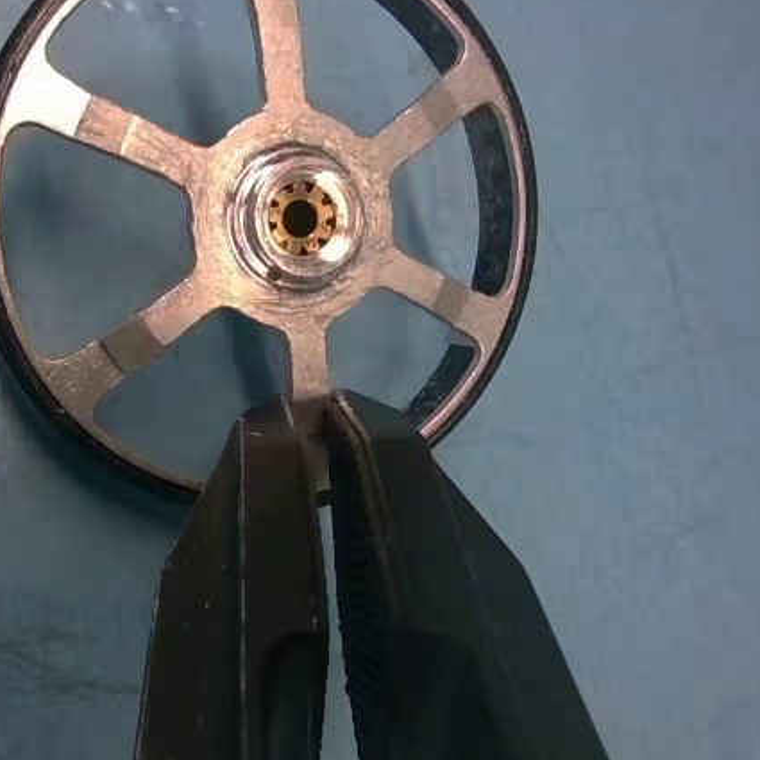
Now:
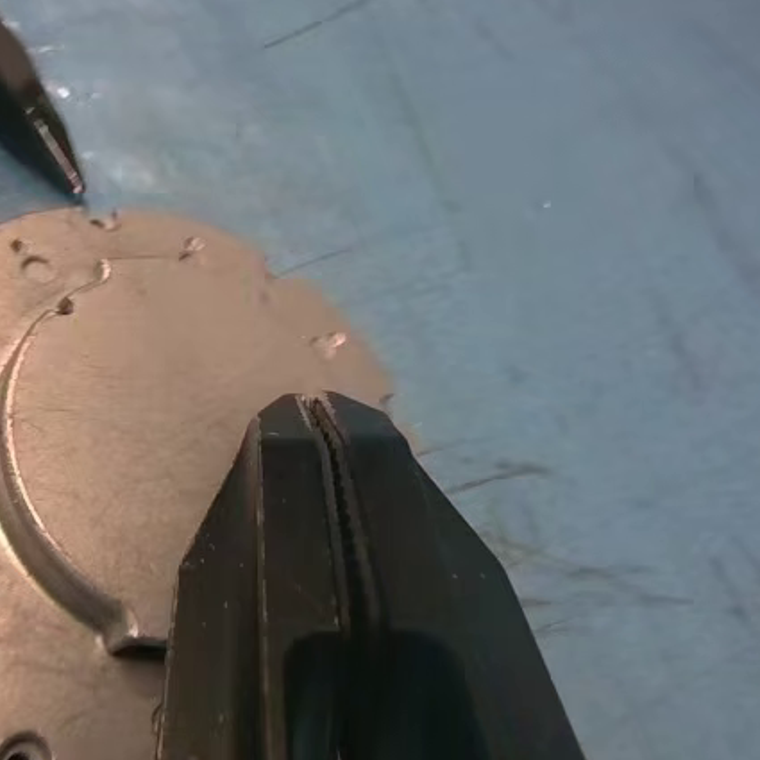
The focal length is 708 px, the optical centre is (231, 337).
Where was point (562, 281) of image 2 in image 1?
[134, 204]
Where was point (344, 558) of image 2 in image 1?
on the gripper
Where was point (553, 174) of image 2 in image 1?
[197, 28]
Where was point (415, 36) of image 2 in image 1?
out of view
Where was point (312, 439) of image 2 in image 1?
on the gripper
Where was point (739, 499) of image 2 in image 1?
hidden
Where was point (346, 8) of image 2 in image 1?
out of view
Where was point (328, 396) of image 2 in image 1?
on the gripper
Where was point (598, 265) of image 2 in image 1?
hidden
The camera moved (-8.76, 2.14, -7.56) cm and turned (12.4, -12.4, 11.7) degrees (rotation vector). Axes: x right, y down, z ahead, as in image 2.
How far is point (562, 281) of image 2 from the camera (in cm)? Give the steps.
In image 1: (134, 204)
Lens distortion: small
Without the rotation = (134, 204) rotated by (-12.4, 12.4, -11.7) degrees = (279, 365)
Shift in x = 279 − 562 = -283 px
Pixels from centre = 279 − 231 = 48 px
Depth = (focal length × move right − pixels from centre × move ahead) / shift = (708 × (-8.76) − 48 × (-7.56)) / (-283) = (-6202.08 − (-362.88)) / (-283) = -5839.2 / (-283) = 20.6 cm
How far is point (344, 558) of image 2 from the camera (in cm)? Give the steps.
In image 1: it moves with the camera, so can't triangulate
Estimated depth ≈ 6.6 cm
